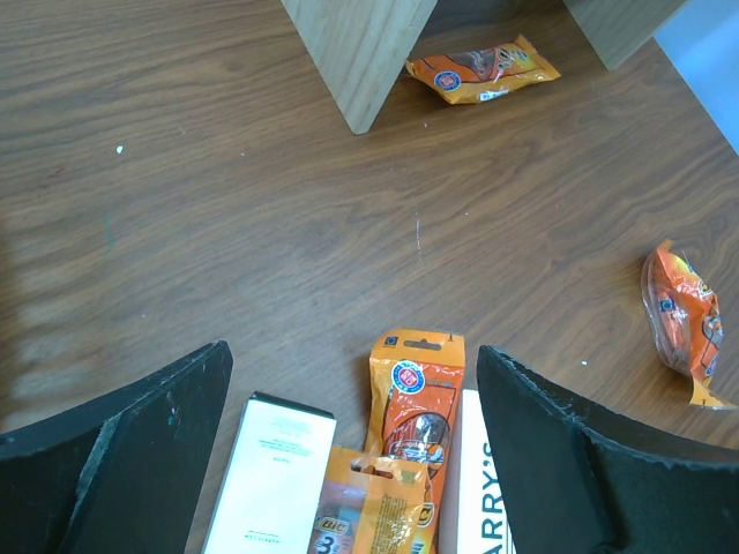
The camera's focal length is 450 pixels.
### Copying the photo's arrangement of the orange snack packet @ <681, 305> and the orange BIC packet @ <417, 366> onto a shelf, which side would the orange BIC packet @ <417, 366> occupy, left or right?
Left

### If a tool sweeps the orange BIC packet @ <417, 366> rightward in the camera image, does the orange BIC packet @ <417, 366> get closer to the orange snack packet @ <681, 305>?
Yes

